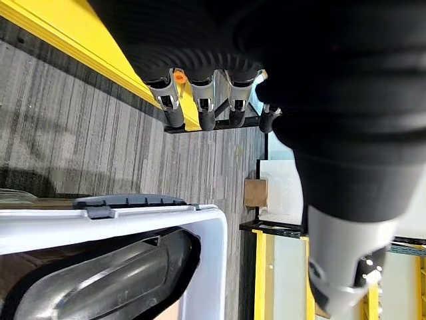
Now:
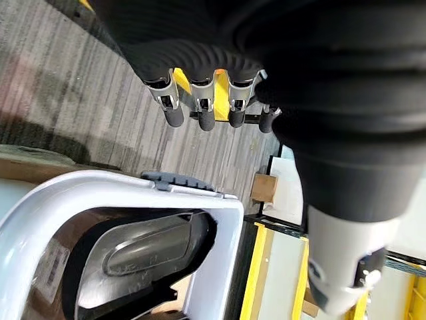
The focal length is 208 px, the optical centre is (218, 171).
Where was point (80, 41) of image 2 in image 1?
[28, 68]
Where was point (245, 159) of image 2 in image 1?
[232, 166]
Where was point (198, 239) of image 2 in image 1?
[180, 259]
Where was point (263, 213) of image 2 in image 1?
[260, 218]
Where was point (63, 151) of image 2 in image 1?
[22, 187]
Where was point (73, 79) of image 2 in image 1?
[24, 107]
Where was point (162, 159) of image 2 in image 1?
[140, 179]
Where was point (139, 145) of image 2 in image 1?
[111, 167]
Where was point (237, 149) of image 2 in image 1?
[221, 157]
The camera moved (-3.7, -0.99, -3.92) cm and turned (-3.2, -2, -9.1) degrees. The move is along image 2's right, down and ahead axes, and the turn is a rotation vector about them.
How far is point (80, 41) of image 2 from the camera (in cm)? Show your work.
Match in image 1: (28, 68)
Lens distortion: small
Corrected for the turn = (28, 68) rotated by (3.2, 2, 9.1) degrees = (54, 28)
Shift in x = 54 − 80 = -26 px
Pixels from centre = 54 − 218 = -164 px
Depth = (focal length × move right − pixels from centre × move ahead) / shift = (208 × (-3.7) − (-164) × (-3.92)) / (-26) = (-769.6 − 642.88) / (-26) = -1412.48 / (-26) = 54.3 cm
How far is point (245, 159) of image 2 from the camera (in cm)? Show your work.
Match in image 1: (232, 166)
Lens distortion: small
Corrected for the turn = (232, 166) rotated by (3.2, 2, 9.1) degrees = (241, 157)
Shift in x = 241 − 245 = -4 px, too small to triangulate
Depth by eye ≈ 149.7 cm
